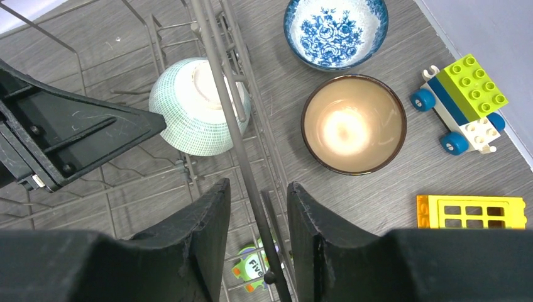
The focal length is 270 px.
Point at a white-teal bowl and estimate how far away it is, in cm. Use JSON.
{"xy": [183, 94], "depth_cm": 25.6}
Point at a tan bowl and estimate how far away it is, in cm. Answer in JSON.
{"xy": [354, 121], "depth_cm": 33.8}
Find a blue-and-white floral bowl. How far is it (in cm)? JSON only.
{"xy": [334, 28], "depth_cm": 35.7}
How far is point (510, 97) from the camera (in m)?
0.329
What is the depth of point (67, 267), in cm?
3.2
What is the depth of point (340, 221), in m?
0.090
